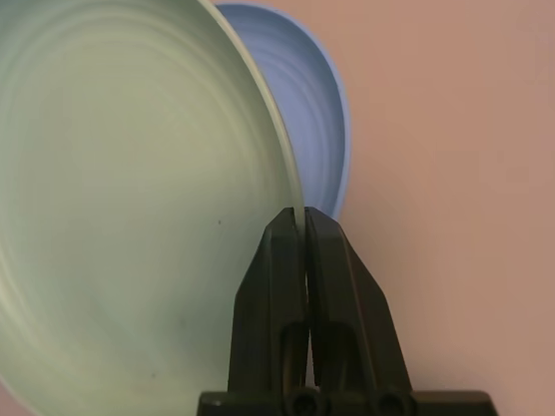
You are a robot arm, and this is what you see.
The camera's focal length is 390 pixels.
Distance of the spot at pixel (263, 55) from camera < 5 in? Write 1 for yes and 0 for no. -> 0
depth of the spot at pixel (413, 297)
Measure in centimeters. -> 16.7 cm
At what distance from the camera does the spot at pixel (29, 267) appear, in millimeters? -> 178 mm
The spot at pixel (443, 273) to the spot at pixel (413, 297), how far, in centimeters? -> 1.6 cm
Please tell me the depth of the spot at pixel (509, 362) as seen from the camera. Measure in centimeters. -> 14.9 cm
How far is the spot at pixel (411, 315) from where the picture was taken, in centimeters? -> 16.6 cm
